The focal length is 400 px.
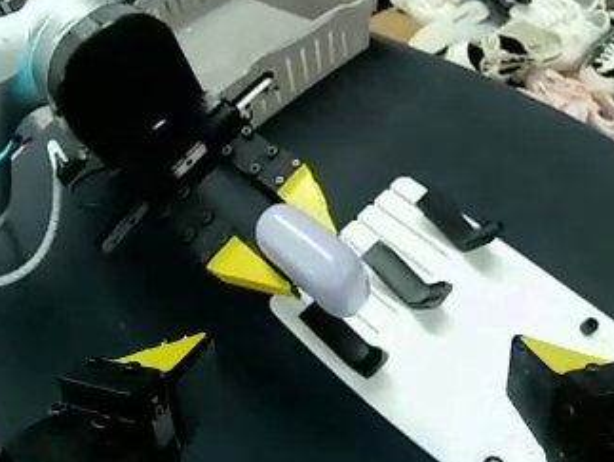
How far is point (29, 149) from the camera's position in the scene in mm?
515

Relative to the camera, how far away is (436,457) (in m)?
0.225

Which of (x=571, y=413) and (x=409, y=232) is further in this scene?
(x=409, y=232)

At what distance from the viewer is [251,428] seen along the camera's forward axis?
26.7 cm

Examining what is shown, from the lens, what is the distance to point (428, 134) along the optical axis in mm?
368

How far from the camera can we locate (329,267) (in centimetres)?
14.7

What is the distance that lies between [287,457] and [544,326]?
0.206 meters

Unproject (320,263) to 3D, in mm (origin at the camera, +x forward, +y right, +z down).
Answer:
(148, 5, 12)

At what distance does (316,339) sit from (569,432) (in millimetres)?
229

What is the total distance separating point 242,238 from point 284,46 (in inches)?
10.09

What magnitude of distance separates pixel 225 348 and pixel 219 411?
50 mm

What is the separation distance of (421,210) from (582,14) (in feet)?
2.601

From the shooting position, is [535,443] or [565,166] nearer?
[535,443]

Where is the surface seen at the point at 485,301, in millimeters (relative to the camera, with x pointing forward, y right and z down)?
(269, 129, 54)

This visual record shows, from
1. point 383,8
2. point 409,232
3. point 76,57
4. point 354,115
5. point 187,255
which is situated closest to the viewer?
point 76,57

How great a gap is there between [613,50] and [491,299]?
75.7 centimetres

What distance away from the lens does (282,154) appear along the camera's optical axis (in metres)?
0.188

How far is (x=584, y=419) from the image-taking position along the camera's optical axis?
0.203 ft

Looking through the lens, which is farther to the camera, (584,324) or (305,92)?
(305,92)

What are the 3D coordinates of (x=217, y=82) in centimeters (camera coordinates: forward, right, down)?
(48.0, -11.9, -18.6)

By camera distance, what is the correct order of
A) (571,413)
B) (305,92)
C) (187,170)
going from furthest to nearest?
1. (305,92)
2. (187,170)
3. (571,413)

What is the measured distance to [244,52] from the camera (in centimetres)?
50.5

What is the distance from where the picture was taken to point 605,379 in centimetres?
6.7
